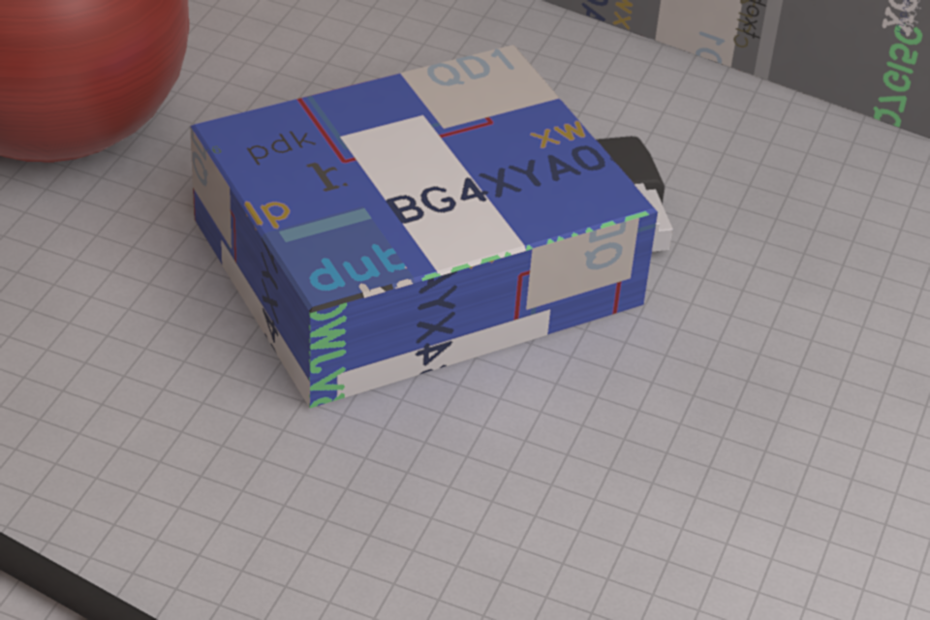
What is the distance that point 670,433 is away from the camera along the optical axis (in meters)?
0.439

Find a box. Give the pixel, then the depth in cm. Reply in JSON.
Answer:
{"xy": [418, 221], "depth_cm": 44.1}

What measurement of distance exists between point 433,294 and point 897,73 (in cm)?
15.2

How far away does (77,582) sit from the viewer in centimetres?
39.2

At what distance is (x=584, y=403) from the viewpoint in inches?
17.50

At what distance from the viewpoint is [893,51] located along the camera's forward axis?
511 millimetres

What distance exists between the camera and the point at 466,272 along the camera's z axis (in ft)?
1.420

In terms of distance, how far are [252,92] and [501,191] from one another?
9.8cm

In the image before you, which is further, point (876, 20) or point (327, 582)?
point (876, 20)

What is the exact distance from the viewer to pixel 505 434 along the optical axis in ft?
1.431

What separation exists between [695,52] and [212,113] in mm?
129

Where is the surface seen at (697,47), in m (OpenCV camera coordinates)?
(0.061, -0.069, 0.541)

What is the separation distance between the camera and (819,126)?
1.717 feet

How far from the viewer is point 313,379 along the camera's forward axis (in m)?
0.432

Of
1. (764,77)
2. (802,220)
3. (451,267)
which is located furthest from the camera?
(764,77)

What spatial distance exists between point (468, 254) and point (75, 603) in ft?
0.362

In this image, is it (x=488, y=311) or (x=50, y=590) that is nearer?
(x=50, y=590)

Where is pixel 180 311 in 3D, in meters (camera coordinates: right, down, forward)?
(-0.064, 0.000, 0.459)
